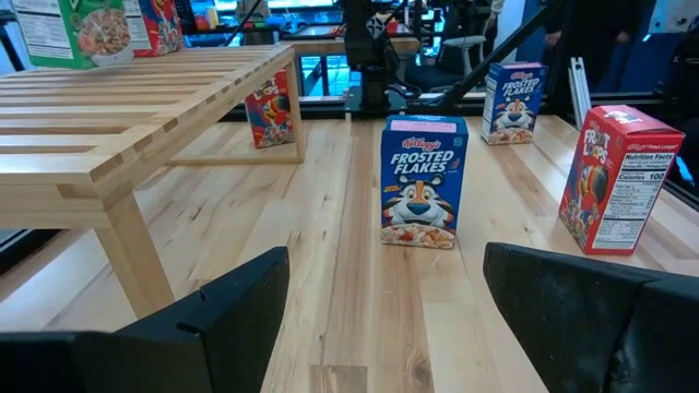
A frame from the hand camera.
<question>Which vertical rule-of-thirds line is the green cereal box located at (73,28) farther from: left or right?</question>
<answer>Right</answer>
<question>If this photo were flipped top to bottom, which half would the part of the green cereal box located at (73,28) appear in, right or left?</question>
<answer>Left</answer>
